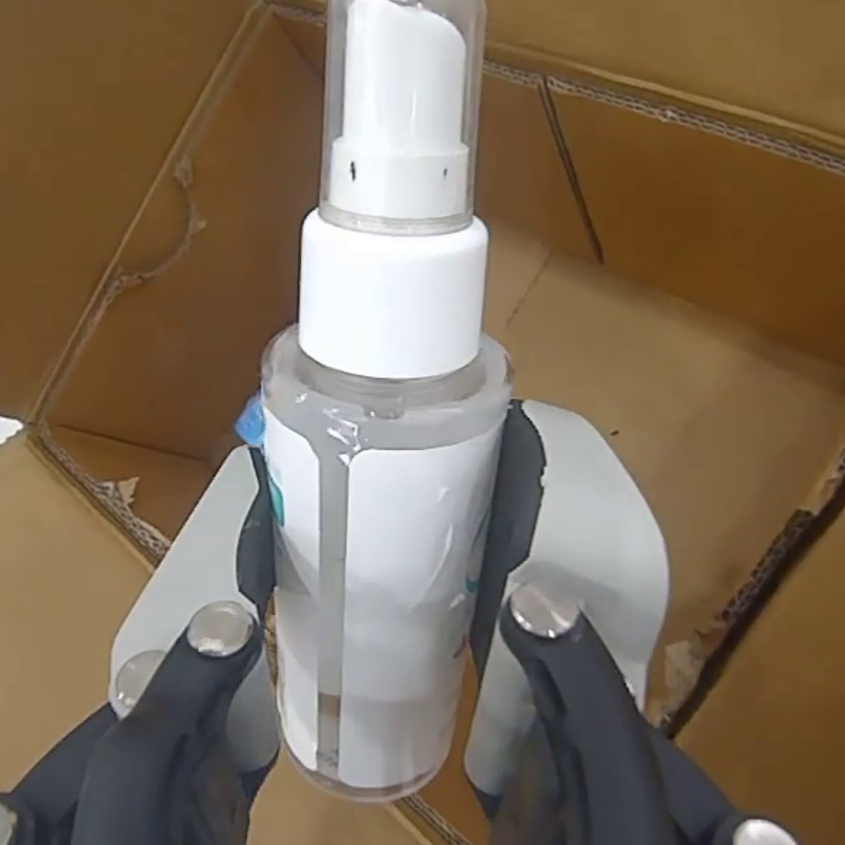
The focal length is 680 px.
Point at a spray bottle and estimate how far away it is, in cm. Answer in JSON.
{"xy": [386, 394], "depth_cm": 9.9}
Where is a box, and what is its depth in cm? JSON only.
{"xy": [815, 13], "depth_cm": 16.3}
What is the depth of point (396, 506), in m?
0.104
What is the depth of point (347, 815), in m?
0.211
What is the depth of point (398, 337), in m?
0.097
